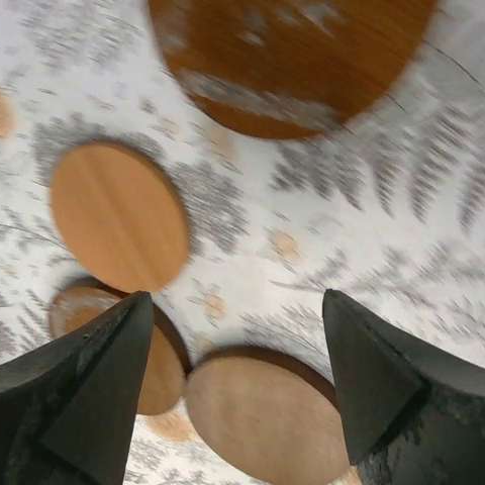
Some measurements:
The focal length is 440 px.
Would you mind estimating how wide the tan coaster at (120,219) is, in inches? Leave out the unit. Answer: 3.4
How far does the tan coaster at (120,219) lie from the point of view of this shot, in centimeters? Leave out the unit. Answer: 23.6
